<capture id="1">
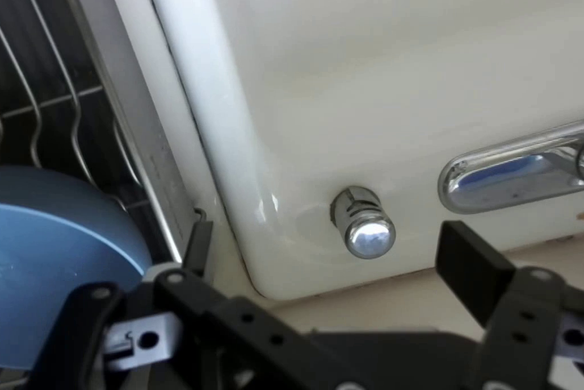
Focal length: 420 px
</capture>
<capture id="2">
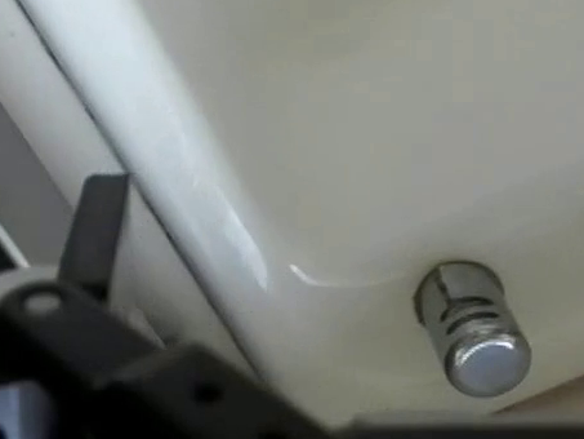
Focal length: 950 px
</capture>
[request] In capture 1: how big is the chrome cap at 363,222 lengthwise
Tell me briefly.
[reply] close to 6.4 centimetres
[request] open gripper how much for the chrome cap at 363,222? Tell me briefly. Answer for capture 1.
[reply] Approximately 3.8 centimetres.
